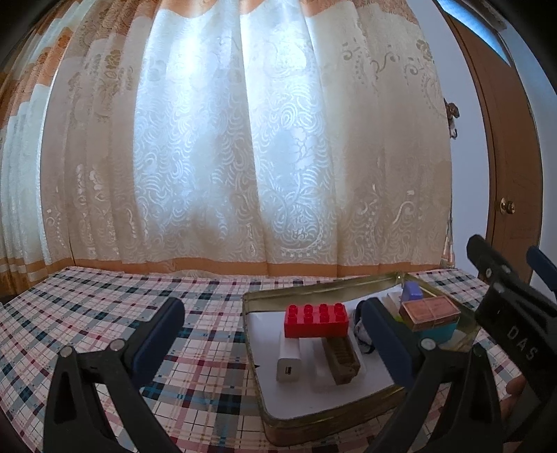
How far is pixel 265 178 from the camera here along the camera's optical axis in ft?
1.299

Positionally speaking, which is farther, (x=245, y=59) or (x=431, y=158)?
(x=431, y=158)

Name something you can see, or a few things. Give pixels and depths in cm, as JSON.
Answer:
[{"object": "brown block", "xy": [341, 357], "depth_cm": 16.4}, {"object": "white charger", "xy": [288, 358], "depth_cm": 16.9}, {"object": "patterned cream curtain", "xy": [243, 157], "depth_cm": 36.7}, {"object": "red toy brick", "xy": [316, 322], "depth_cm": 19.2}, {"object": "gold metal tray", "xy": [313, 417], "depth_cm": 10.1}, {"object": "plaid table", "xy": [103, 313], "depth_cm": 26.8}]

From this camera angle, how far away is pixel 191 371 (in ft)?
0.635

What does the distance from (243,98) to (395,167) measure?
333 millimetres

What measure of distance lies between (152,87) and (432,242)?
744mm

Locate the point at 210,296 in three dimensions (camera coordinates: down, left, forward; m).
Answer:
(0.106, 0.113, 0.368)

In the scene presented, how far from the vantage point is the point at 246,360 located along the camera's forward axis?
22.0cm

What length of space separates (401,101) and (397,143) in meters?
0.103

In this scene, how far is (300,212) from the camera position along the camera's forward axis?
0.404 m

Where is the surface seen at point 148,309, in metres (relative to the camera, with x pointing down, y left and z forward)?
(0.122, 0.211, 0.306)

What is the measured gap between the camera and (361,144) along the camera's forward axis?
0.370 m

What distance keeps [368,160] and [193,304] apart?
42.8cm

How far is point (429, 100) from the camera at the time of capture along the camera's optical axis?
1.016ft

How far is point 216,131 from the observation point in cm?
36.0

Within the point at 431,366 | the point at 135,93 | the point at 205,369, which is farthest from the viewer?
the point at 135,93

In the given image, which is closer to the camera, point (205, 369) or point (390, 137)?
point (205, 369)

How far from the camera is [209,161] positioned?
389 mm
